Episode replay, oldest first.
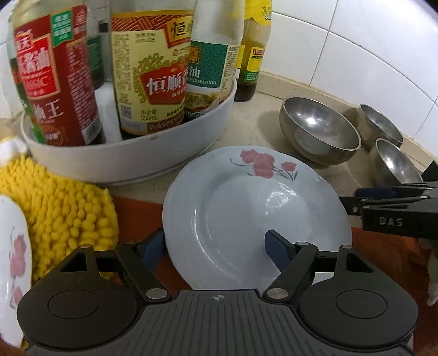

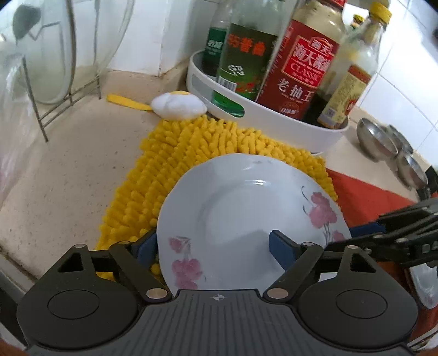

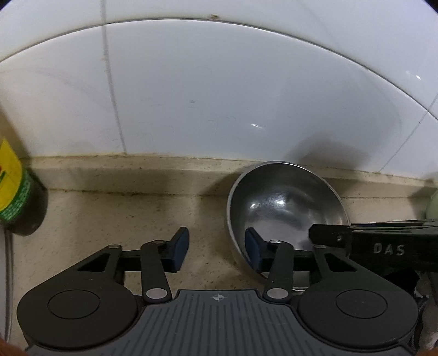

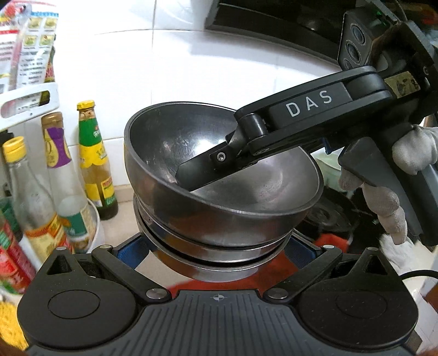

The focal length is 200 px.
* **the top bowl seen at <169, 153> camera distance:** 14.1 centimeters
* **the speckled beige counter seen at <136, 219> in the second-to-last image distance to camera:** 19.1 centimeters
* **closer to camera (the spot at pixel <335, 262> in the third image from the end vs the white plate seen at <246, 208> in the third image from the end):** The spot at pixel <335, 262> in the third image from the end
